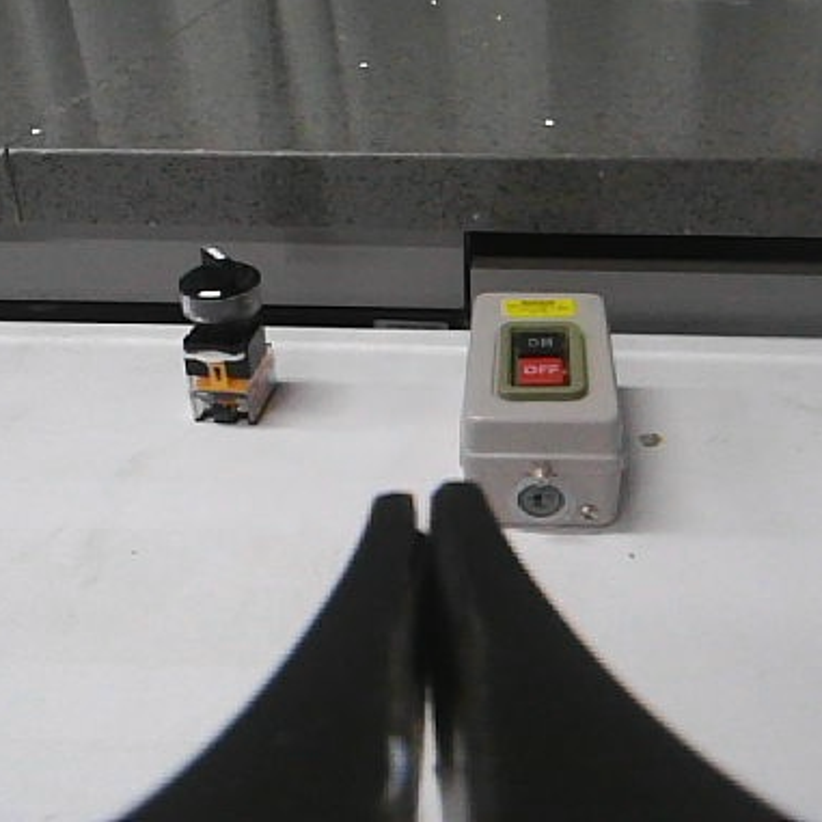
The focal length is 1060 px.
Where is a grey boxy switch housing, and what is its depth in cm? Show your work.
Pixel: (542, 443)
Edge pixels: (462, 411), (620, 411)
Size in the image = 620 − 462 = 158 px
Physical size ≈ 5.6 cm
Depth = focal length × physical size ÷ size in the image = 1060 × 5.6 ÷ 158 = 37.6 cm
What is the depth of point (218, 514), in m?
0.412
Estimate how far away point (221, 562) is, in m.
0.388
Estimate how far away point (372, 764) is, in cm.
6.6
